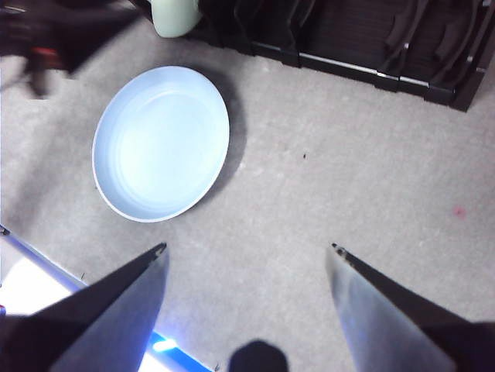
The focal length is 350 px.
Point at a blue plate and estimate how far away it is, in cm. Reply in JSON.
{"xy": [160, 143], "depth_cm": 46.3}
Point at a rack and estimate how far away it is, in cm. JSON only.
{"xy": [428, 49], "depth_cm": 35.9}
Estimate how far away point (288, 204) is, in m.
0.39
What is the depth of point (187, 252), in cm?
42.2
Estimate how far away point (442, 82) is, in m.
0.33
